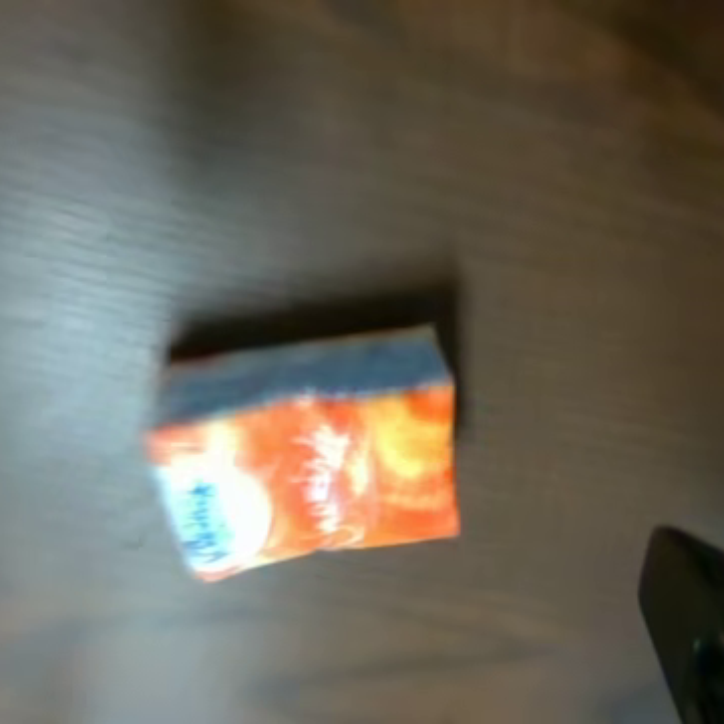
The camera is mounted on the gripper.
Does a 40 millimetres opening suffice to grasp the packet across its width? nope
